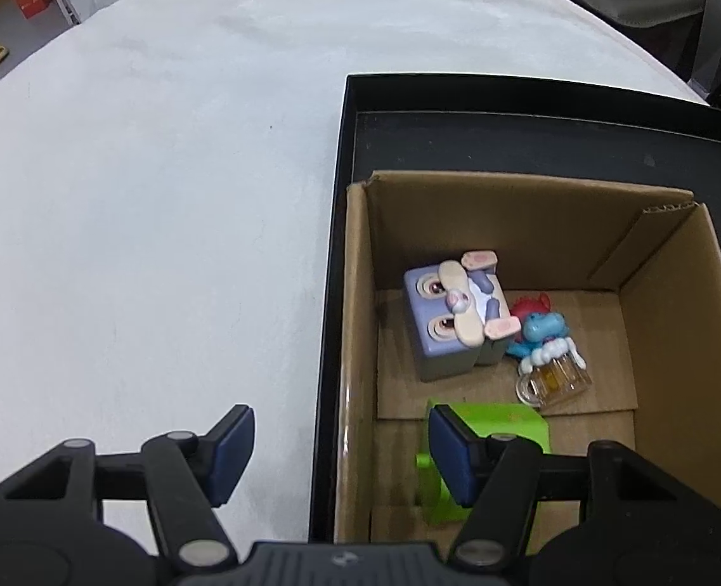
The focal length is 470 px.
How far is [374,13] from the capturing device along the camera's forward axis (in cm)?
38.1

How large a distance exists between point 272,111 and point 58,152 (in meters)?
0.201

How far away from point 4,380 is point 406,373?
27.4 centimetres

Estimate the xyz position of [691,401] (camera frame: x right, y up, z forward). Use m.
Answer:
(0.148, -0.047, 0.169)

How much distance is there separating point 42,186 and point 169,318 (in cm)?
19.8

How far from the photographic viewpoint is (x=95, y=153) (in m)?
0.337

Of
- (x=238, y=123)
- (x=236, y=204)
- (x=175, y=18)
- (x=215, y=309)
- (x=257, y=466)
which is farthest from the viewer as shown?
(x=175, y=18)

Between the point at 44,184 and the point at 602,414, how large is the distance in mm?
440

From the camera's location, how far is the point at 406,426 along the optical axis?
0.740 ft

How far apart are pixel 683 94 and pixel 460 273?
1.006 ft

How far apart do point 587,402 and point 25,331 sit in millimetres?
359

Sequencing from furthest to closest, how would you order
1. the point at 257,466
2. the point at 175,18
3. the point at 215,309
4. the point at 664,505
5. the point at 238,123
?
the point at 175,18
the point at 238,123
the point at 215,309
the point at 257,466
the point at 664,505

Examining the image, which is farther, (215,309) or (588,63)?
(588,63)

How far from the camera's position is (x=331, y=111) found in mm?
330

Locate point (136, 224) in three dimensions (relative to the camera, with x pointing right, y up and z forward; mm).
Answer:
(-156, 48, 301)

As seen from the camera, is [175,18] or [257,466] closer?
[257,466]

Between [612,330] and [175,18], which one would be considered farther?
[175,18]

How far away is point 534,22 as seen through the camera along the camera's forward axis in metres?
0.362

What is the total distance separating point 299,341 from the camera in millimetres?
257

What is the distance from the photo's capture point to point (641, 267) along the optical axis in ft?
0.713

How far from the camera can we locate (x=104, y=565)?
50mm

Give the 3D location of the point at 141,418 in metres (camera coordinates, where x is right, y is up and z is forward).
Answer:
(-0.125, -0.072, 0.243)

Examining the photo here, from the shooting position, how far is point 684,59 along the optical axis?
0.572 metres
